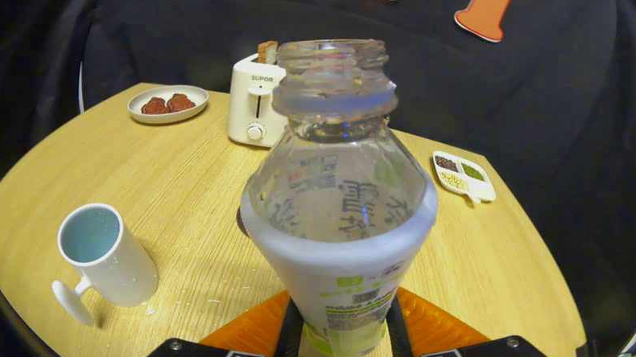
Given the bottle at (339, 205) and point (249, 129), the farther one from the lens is point (249, 129).
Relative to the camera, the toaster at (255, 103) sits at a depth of 397 millimetres.
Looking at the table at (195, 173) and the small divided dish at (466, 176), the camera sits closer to the table.
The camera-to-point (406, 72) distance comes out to 594 millimetres.
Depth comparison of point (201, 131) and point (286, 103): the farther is point (201, 131).
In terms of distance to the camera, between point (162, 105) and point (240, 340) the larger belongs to point (162, 105).
